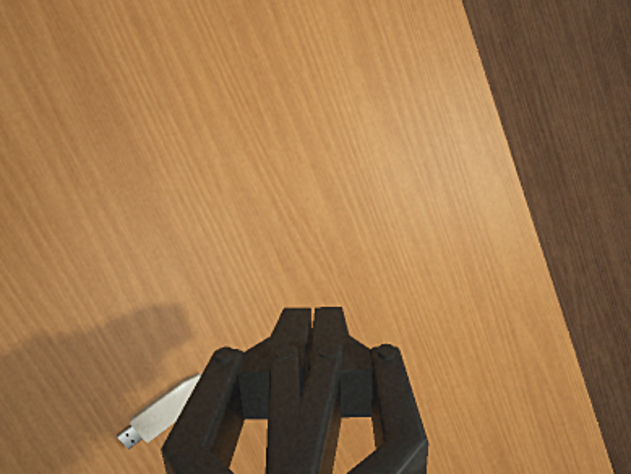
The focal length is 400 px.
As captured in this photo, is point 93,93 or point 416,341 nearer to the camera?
point 93,93

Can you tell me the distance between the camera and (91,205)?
0.17 metres

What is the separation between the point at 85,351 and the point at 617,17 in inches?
65.55

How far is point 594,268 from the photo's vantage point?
1.25 m

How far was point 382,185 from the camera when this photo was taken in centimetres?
19.5

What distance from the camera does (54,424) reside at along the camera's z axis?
0.17 m

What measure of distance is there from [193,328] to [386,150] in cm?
12.1

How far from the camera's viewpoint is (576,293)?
1.24m

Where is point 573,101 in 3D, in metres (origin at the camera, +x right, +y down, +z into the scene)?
(0.815, -0.427, 1.172)

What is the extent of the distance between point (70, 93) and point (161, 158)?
0.04 m

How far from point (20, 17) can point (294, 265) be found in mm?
141

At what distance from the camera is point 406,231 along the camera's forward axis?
201 millimetres

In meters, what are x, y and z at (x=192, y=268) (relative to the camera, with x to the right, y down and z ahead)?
(-0.052, 0.013, 0.178)

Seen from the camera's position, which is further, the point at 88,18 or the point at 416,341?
the point at 416,341

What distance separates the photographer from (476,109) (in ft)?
0.67

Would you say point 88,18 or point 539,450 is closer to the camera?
point 88,18

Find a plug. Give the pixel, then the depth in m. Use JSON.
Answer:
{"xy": [158, 413], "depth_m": 0.176}

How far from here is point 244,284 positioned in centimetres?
18.4
